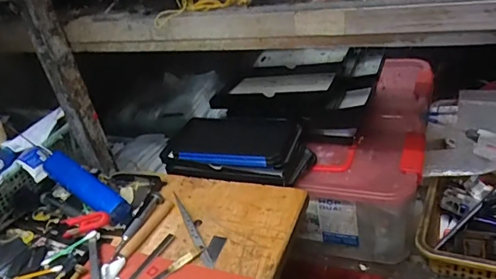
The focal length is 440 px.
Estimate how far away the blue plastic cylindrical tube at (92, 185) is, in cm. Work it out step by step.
Edge pixels: (47, 158), (130, 220)
Real size across the view ~ 13.5 cm
Size in pixels = sqrt((130 - 47)**2 + (220 - 158)**2) = 104 px
Distance = focal length * real size / size in pixels = 440 * 13.5 / 104 = 57.1 cm
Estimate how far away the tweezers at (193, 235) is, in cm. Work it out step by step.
Edge pixels: (173, 192), (210, 268)
Real size across the view ~ 10.0 cm
Size in pixels = sqrt((210 - 173)**2 + (268 - 192)**2) = 85 px
Distance = focal length * real size / size in pixels = 440 * 10.0 / 85 = 51.8 cm
